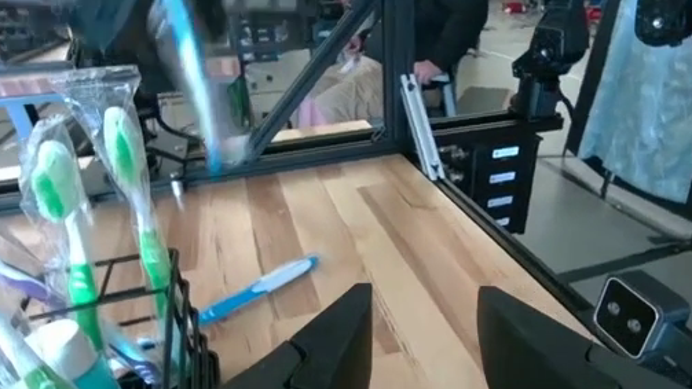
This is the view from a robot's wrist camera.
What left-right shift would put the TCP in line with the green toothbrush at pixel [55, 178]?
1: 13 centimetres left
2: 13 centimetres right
1
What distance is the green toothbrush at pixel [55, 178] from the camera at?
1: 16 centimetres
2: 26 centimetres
1
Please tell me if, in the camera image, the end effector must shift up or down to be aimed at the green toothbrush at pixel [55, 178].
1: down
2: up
2
